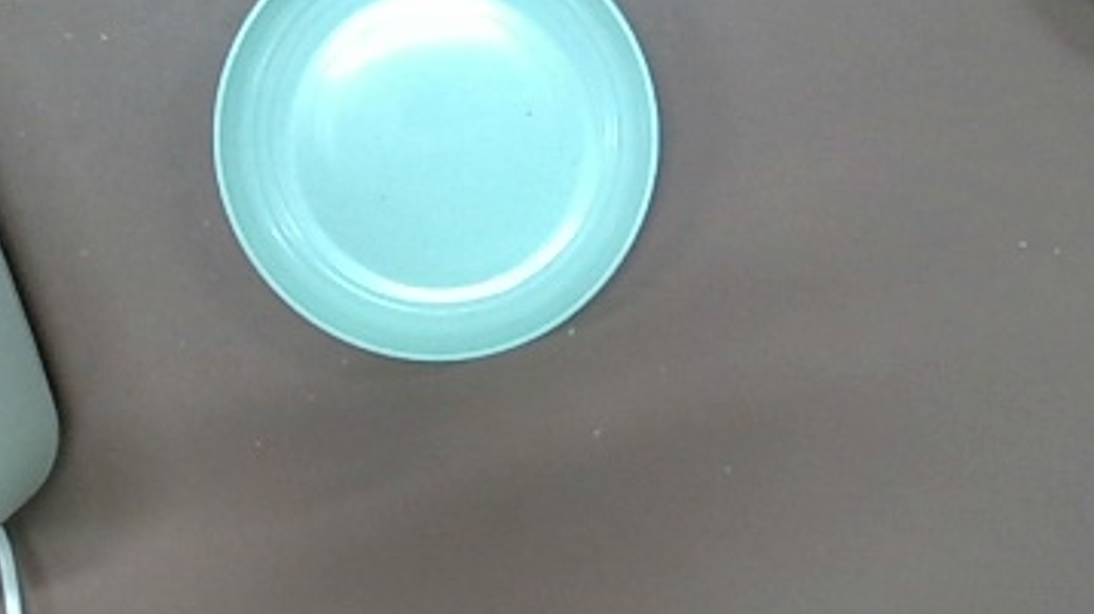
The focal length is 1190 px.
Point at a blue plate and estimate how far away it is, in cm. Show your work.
Location: (435, 108)
Edge pixels: (215, 137), (658, 137)
Size in the image = 658 − 215 = 443 px
Physical size ≈ 19.9 cm
Depth = focal length × physical size / size in the image = 1190 × 19.9 / 443 = 53.5 cm
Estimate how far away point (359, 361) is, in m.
0.571
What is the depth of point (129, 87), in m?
0.551
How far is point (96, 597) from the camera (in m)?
0.594
